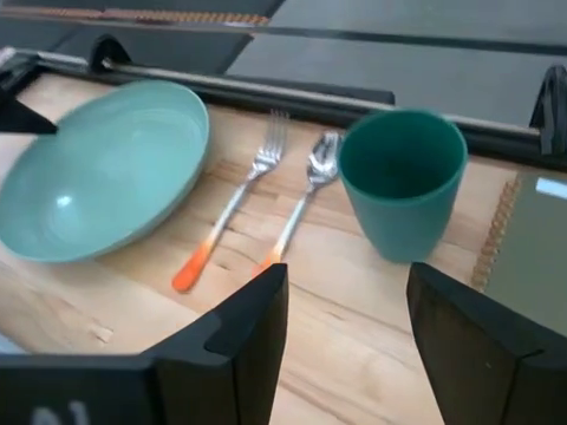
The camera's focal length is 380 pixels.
<question>what is distance of the surface at (215, 175) to the camera
In inches, please. Return JSON.</question>
<answer>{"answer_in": 16.3}</answer>
<question>How much deeper does the surface at (50, 157) sit in the image than the surface at (60, 287) in inches? Return JSON.</question>
<answer>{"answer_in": 3.9}</answer>
<question>Tell me how far into the scene the surface at (325, 52) sits, measured from the camera. In inches, please. Return JSON.</question>
<answer>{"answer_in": 76.3}</answer>
<question>Give the depth of the surface at (171, 207) relative to the camera. In inches, please. Return JSON.</question>
<answer>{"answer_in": 14.9}</answer>
